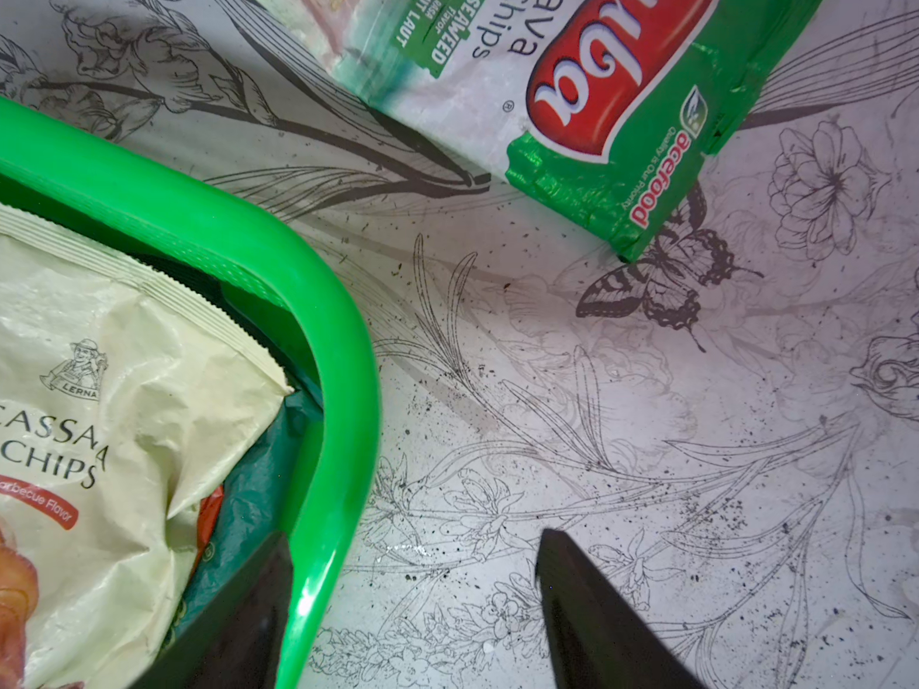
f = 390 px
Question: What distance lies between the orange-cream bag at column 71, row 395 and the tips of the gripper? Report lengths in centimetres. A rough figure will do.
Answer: Approximately 19 centimetres.

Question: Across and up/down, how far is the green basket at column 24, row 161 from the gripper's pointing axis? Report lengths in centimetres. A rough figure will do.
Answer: 13 centimetres to the left; 8 centimetres up.

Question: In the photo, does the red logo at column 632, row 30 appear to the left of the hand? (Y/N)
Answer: N.

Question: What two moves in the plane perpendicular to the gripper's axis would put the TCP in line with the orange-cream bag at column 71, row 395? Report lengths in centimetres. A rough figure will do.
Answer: 17 centimetres to the left; 2 centimetres down.

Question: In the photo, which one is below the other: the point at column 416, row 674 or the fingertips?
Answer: The point at column 416, row 674.

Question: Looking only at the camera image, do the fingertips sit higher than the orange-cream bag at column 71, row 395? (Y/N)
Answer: N.

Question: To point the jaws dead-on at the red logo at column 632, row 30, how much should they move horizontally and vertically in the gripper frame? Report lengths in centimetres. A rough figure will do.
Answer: 10 centimetres to the right; 12 centimetres up.

